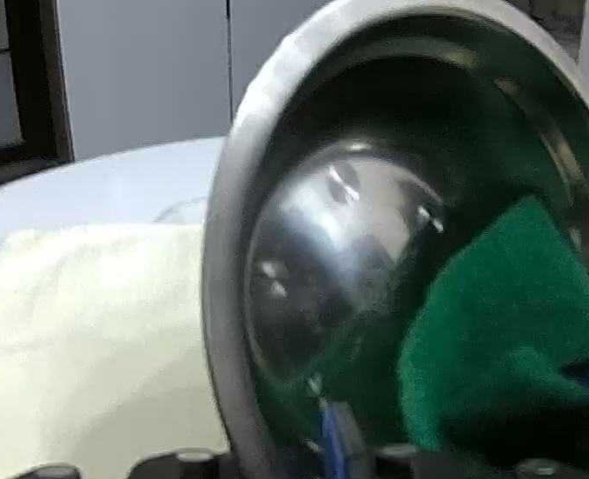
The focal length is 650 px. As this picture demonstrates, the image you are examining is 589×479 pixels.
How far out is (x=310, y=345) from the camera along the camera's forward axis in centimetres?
15.7

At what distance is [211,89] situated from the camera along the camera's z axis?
1.79m

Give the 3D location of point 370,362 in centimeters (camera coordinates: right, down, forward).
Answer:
(2.0, 3.3, 16.7)

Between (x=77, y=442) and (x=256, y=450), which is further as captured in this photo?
(x=77, y=442)

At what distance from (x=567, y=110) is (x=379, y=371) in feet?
0.31

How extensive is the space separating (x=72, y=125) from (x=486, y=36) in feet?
5.40

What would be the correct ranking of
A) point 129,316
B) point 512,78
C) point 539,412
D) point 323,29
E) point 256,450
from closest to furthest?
1. point 256,450
2. point 323,29
3. point 539,412
4. point 512,78
5. point 129,316

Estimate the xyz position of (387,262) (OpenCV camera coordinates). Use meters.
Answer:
(0.025, 0.006, 0.174)

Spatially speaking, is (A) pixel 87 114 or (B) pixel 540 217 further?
(A) pixel 87 114

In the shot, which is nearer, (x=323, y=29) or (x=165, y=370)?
(x=323, y=29)

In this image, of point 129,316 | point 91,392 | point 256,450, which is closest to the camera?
point 256,450

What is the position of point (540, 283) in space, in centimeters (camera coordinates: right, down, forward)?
(7.3, 1.3, 17.9)

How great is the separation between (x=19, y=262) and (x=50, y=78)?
176.3 centimetres

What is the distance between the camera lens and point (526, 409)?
0.15 m

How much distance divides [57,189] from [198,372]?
18.0 centimetres

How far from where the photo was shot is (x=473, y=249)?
183mm

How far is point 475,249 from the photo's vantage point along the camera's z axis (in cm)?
18.3

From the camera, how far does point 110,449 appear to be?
0.18 m

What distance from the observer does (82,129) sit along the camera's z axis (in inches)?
65.63

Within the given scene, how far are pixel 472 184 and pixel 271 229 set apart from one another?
0.07 metres

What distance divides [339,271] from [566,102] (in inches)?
3.30

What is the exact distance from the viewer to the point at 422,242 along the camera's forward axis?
0.18m

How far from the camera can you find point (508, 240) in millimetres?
182
